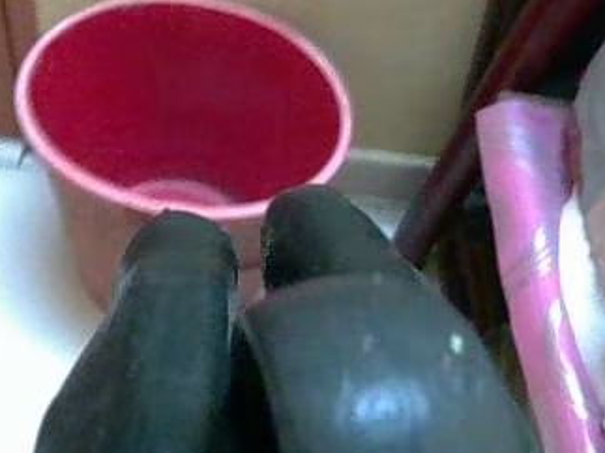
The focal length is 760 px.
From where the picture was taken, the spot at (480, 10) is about 0.73 m away.
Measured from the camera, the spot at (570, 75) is 0.64 m away.
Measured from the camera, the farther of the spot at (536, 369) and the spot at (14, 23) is the spot at (14, 23).
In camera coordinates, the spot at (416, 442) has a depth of 0.07 m.
